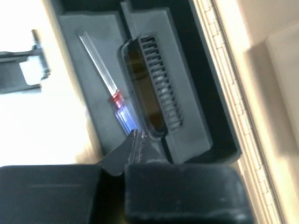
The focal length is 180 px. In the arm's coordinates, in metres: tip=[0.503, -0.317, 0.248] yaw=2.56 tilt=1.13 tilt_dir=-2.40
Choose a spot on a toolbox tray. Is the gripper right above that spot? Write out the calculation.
Toolbox tray: at (154, 28)
Spot straight below the gripper: (107, 139)
Gap right in the image ≈ 0.063 m
Gap up in the image ≈ 0.173 m
Image right, in the arm's axes = (cos(yaw), sin(yaw)) = (cos(2.56), sin(2.56)) = (-0.836, 0.549)
Image up, in the arm's axes = (-sin(yaw), cos(yaw)) = (-0.549, -0.836)
Move = gap right × image right + gap up × image up = 0.063 × (-0.836, 0.549) + 0.173 × (-0.549, -0.836) = (-0.148, -0.110) m
Goal = tip + move = (0.503, -0.317) + (-0.148, -0.110) = (0.355, -0.427) m
Length of the move = √((-0.148)² + (-0.110)²) = 0.184 m
Lined up (within 0.02 m)? 0.184 ≥ 0.02, so no
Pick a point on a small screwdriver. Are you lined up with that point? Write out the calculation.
Small screwdriver: at (114, 100)
Spot straight below the gripper: (107, 139)
Gap right in the image ≈ 0.004 m
Gap up in the image ≈ 0.050 m
Image right, in the arm's axes = (cos(yaw), sin(yaw)) = (cos(2.56), sin(2.56)) = (-0.836, 0.549)
Image up, in the arm's axes = (-sin(yaw), cos(yaw)) = (-0.549, -0.836)
Move = gap right × image right + gap up × image up = 0.004 × (-0.836, 0.549) + 0.050 × (-0.549, -0.836) = (-0.031, -0.040) m
Goal = tip + move = (0.503, -0.317) + (-0.031, -0.040) = (0.472, -0.357) m
Length of the move = √((-0.031)² + (-0.040)²) = 0.051 m
Lined up (within 0.02 m)? 0.051 ≥ 0.02, so no
